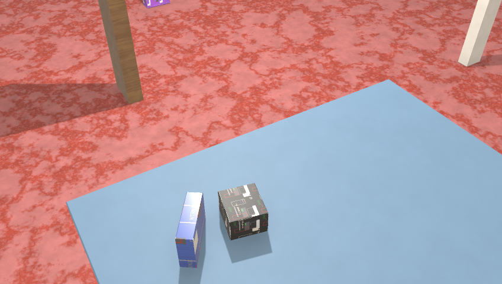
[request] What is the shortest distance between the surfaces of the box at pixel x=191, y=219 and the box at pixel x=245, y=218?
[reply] 0.03 m
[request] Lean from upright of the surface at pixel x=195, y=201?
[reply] 90 deg
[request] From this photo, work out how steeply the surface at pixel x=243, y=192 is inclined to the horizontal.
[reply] 0 deg
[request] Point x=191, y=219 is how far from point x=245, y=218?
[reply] 0.09 m
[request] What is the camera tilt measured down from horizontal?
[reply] 41 deg
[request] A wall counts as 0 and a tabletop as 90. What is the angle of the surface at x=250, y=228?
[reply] 0 deg
